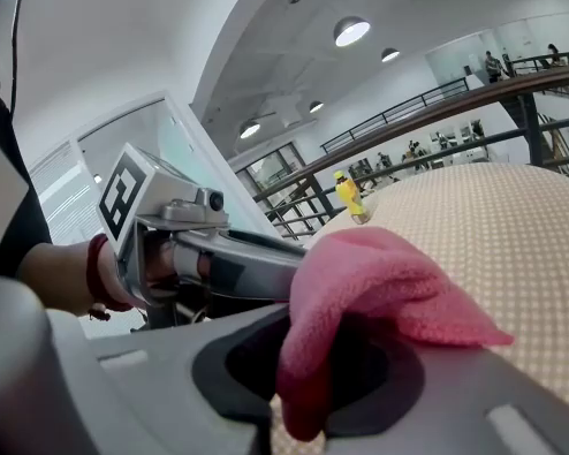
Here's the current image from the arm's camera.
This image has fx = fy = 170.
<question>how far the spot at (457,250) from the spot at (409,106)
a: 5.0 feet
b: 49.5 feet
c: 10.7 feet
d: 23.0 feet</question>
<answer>d</answer>
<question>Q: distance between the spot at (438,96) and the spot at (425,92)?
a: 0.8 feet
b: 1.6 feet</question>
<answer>b</answer>
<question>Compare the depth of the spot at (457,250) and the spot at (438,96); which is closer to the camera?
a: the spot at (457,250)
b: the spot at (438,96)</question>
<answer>a</answer>
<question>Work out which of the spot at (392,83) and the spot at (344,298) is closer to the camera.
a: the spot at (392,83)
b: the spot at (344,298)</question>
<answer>b</answer>
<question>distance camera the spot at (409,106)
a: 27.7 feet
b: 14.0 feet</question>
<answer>b</answer>
